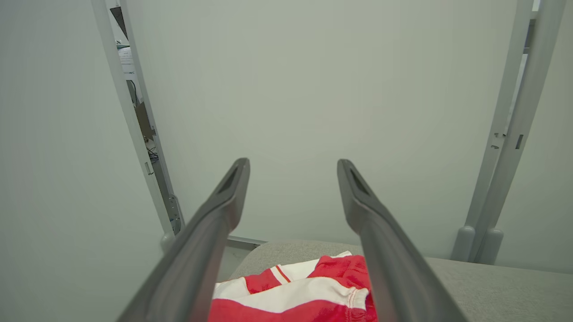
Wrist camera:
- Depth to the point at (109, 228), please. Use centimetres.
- 46.6 centimetres
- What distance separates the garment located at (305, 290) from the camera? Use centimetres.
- 22.1 centimetres
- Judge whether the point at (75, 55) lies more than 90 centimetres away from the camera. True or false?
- false
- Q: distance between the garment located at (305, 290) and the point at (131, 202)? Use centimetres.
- 48.2 centimetres
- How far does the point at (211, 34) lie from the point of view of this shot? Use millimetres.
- 597 millimetres
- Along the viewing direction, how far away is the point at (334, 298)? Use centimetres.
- 20.6 centimetres
